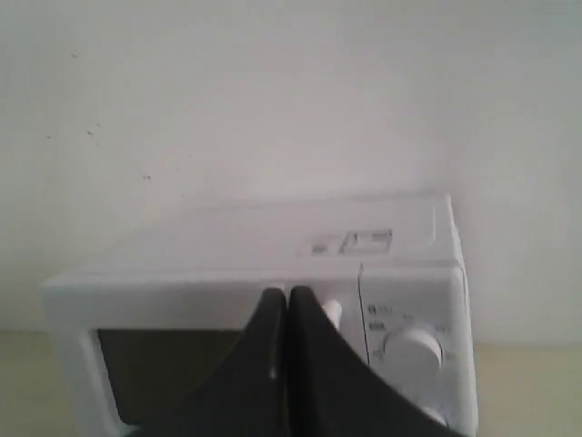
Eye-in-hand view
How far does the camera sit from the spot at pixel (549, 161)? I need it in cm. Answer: approximately 59.8 centimetres
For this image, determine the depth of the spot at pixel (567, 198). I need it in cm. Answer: approximately 60.3 centimetres
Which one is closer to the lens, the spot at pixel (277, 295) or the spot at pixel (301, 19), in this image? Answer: the spot at pixel (277, 295)
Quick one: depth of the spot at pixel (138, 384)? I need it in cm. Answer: approximately 49.0 centimetres
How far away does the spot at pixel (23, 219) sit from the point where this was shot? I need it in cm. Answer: approximately 90.3 centimetres
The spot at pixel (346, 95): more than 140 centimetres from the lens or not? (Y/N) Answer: N
